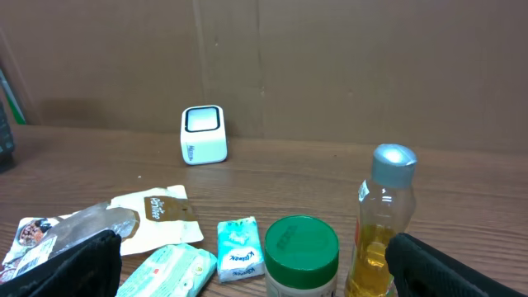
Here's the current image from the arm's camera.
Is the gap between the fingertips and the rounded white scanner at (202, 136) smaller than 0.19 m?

No.

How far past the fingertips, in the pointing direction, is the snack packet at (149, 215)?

208 mm.

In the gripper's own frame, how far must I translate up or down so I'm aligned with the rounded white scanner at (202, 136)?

Down 127 mm.

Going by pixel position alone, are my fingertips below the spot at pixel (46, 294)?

No.

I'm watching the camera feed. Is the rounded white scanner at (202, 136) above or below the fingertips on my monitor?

Above.

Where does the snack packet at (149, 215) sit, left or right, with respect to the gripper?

Left.

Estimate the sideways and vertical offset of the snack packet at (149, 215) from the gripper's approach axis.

Left 148 mm, down 155 mm.

